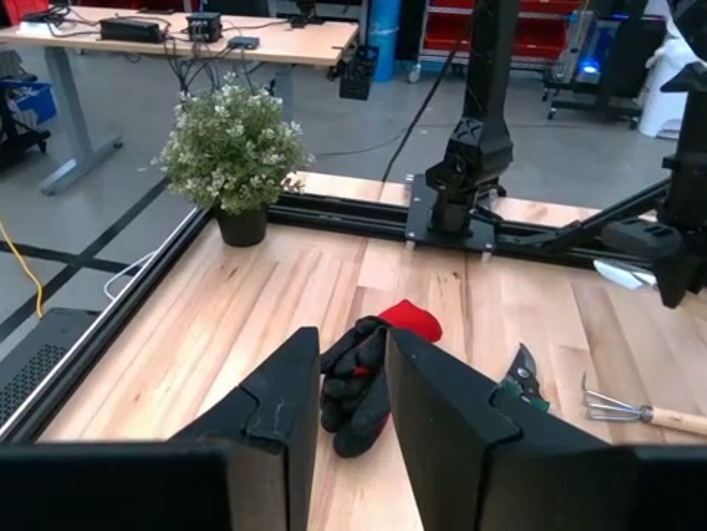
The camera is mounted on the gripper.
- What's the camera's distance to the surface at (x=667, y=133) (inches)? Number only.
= 139.0
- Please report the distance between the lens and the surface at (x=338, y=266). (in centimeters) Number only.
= 66.2
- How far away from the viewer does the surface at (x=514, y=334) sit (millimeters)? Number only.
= 578
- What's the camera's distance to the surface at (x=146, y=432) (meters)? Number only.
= 0.430
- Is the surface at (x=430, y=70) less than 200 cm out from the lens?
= no
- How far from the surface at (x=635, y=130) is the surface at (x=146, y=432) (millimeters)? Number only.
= 4078
